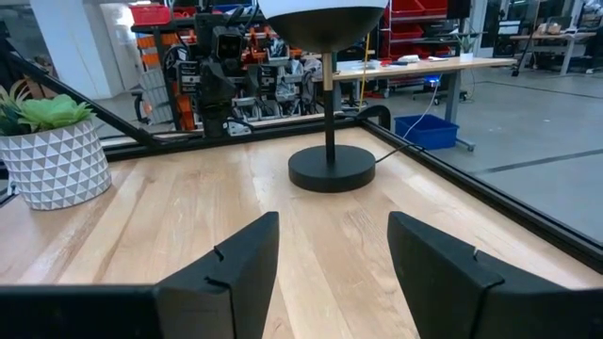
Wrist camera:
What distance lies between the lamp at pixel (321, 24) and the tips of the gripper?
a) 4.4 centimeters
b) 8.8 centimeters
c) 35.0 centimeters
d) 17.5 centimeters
c
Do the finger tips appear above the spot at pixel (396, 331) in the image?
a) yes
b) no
a
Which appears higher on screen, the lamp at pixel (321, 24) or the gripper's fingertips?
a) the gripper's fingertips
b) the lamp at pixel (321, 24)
b
